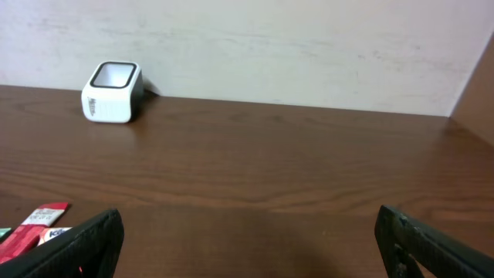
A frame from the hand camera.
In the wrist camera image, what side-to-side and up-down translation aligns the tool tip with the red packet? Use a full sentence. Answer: Lining up the fingers on the red packet means moving them 22.3 cm to the left and 12.5 cm down.
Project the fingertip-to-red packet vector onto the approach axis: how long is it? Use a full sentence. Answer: Along the tool axis, the red packet sits beyond the tool tip by 10.8 cm.
